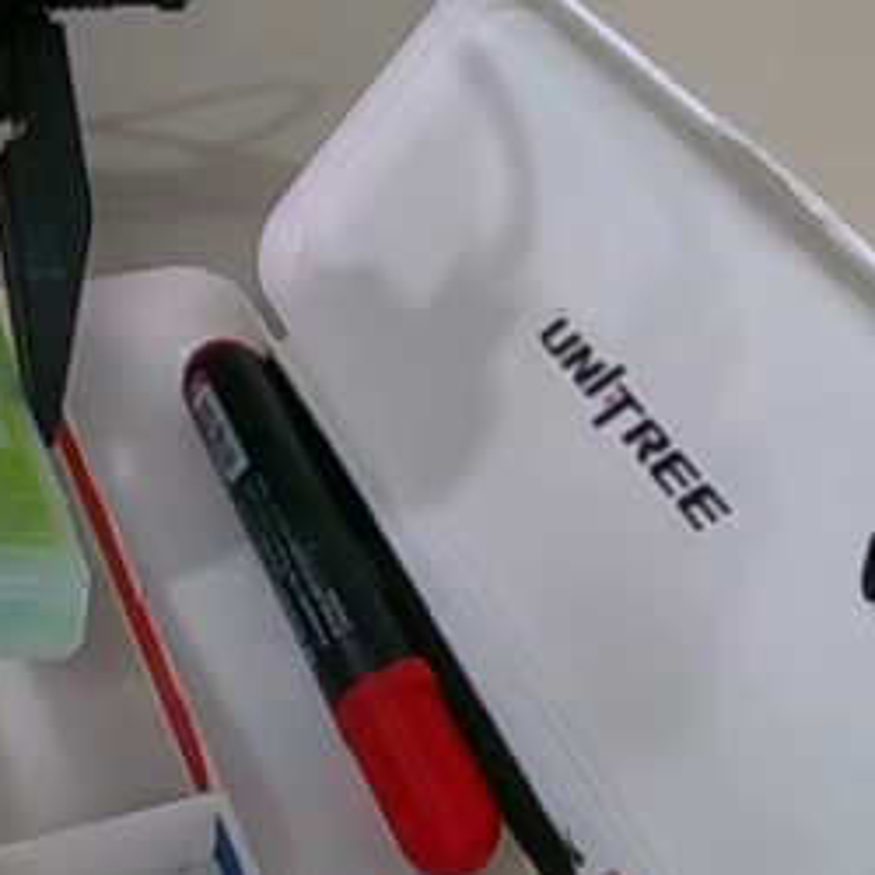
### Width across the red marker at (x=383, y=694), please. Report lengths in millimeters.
17

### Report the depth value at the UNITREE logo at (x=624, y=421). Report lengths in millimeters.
225

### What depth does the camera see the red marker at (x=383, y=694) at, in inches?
8.8

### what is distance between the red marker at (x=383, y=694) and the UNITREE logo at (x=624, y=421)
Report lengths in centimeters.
5.9

